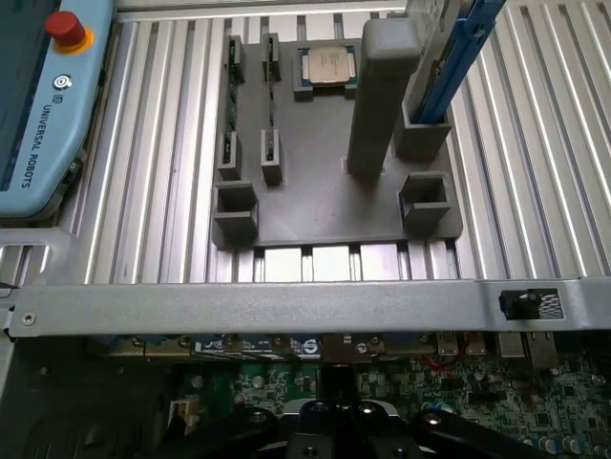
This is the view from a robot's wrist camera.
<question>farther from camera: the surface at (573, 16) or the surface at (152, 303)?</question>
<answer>the surface at (573, 16)</answer>
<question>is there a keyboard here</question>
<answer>no</answer>
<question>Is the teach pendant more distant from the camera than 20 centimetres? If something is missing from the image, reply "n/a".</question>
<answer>yes</answer>
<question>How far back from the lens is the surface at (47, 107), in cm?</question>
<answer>32.5 centimetres</answer>
